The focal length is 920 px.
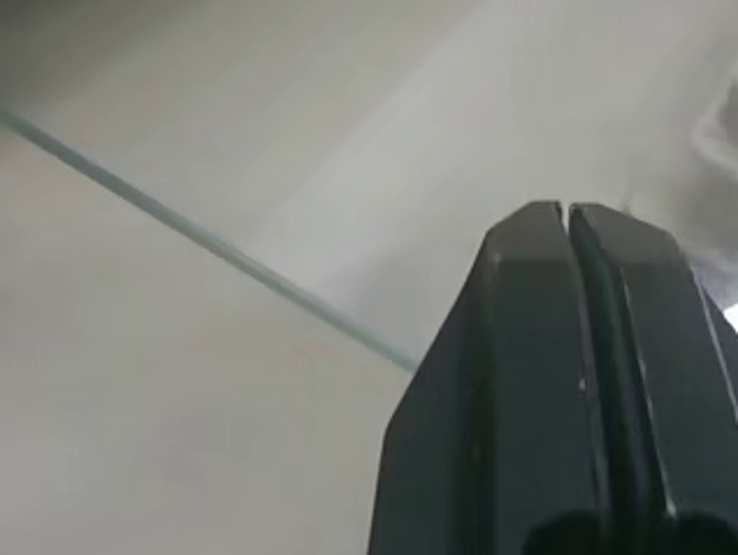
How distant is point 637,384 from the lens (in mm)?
64

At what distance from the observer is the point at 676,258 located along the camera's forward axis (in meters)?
0.074

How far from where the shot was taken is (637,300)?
0.070 metres

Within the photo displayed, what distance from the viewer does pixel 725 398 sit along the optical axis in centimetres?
6.3

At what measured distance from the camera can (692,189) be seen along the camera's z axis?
147 millimetres

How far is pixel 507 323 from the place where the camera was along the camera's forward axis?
0.226 ft

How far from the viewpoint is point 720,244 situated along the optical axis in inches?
5.49

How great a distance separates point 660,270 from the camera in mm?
73

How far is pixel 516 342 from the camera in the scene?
6.7cm
